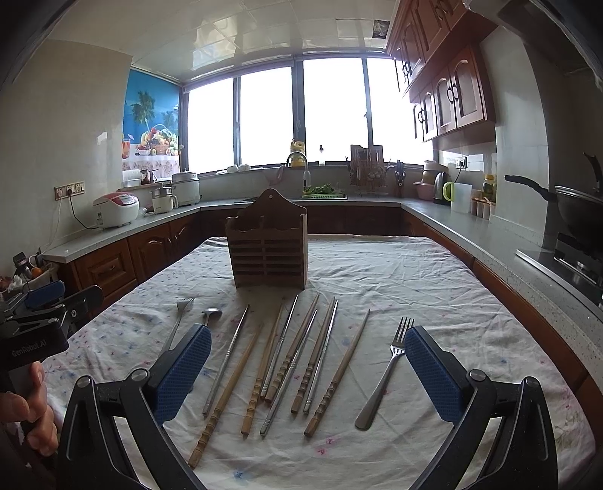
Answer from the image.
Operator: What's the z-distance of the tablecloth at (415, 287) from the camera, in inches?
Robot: Approximately 16.3 in.
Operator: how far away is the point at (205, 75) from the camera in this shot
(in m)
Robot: About 1.813 m.
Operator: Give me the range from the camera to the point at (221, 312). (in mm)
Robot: Looks like 355 mm.
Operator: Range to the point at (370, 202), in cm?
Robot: 138.1 cm or so.
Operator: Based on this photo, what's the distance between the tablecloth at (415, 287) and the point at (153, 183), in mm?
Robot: ~2077 mm
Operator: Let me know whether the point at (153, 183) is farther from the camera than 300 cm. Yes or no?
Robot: no
